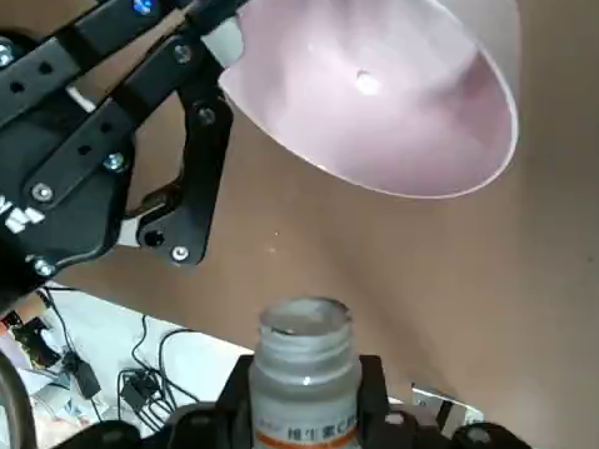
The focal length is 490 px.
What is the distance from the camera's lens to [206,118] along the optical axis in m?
0.143

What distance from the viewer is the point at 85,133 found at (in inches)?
5.30

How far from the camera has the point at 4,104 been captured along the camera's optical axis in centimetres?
12.6

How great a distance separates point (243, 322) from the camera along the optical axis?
0.623 metres

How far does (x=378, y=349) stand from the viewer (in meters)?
0.507

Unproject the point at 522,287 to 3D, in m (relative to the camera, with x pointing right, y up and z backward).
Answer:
(0.178, -0.050, -0.375)

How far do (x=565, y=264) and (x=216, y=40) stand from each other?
313 millimetres

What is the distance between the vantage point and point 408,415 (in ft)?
0.356

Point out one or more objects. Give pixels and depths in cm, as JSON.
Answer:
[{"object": "smaller vitamin bottle", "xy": [307, 372], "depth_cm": 12.6}]

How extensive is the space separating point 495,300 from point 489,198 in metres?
0.096

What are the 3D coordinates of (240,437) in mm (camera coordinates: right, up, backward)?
(-14, -52, -119)

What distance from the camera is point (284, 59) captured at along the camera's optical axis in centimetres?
20.0

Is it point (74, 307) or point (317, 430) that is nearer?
point (317, 430)

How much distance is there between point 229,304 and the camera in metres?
0.621

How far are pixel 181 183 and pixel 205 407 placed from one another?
6.9 cm

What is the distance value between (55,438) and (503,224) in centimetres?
129.1

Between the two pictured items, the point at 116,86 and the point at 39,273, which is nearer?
the point at 116,86

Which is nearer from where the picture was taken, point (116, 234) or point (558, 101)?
point (116, 234)
